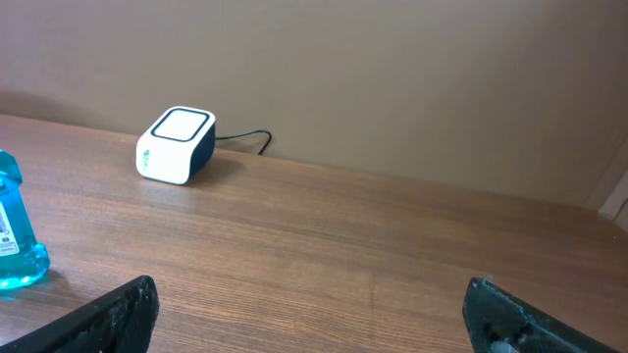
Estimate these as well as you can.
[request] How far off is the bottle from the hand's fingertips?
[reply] 324 millimetres
